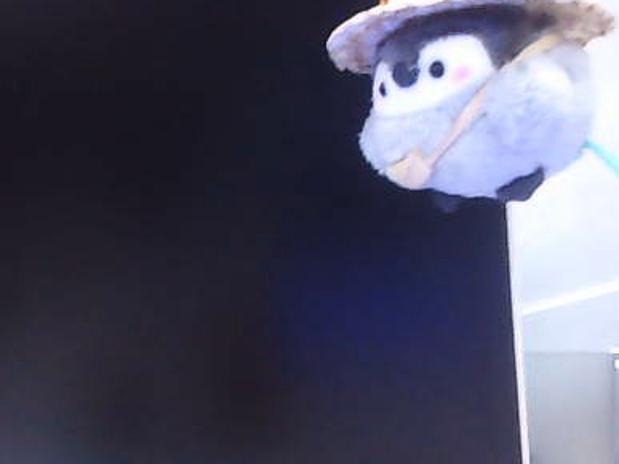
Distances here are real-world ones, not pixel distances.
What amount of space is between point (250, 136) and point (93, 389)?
0.554 feet

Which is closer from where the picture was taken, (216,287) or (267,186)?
(267,186)

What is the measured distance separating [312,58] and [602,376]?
0.321 metres

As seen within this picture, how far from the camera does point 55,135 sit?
0.977 ft

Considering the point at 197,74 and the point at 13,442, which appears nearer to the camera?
the point at 197,74

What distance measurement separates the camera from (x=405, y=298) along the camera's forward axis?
0.291m

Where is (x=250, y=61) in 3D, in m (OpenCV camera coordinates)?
(-0.021, -0.061, 0.263)

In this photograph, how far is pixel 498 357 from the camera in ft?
0.962

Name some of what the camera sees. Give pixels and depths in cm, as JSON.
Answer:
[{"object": "plush penguin", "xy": [471, 69], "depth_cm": 18.8}, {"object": "monitor", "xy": [117, 204], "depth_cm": 30.5}]

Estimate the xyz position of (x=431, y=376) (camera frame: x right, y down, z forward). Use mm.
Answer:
(50, 60, 305)

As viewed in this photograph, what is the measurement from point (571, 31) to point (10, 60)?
20.8 cm

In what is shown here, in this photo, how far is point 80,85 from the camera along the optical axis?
11.20 inches

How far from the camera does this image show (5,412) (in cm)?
38.8

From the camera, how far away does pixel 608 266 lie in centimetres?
53.1

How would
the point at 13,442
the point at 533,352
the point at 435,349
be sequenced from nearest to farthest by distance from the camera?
1. the point at 435,349
2. the point at 13,442
3. the point at 533,352

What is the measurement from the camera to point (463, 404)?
0.307 m

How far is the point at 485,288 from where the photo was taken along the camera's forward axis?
0.281 m

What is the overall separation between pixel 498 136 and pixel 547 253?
1.175 feet
